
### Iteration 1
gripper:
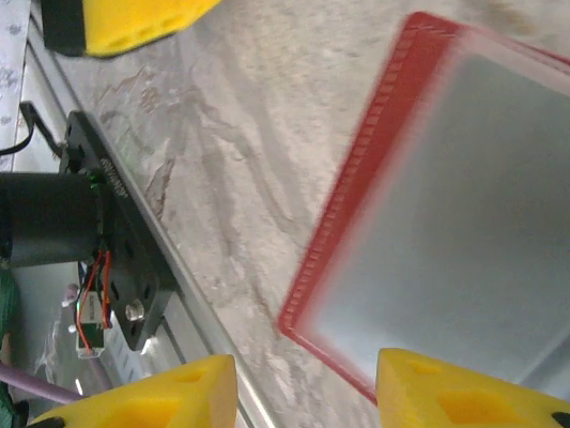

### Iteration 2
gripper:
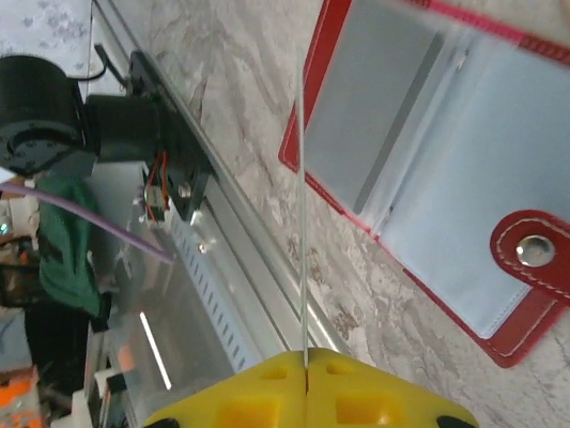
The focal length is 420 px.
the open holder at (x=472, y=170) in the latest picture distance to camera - 15.6cm
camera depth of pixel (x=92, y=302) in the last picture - 67.1cm
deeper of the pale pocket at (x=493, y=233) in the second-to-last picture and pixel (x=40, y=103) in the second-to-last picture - pixel (x=40, y=103) in the second-to-last picture
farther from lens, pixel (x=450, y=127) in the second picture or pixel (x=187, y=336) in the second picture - pixel (x=187, y=336) in the second picture
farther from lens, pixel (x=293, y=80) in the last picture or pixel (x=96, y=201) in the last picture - pixel (x=96, y=201) in the last picture
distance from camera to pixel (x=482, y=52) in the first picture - 10.5cm
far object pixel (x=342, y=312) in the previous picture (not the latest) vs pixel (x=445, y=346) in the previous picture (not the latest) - pixel (x=342, y=312) in the previous picture (not the latest)
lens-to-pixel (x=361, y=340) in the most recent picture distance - 22.1cm
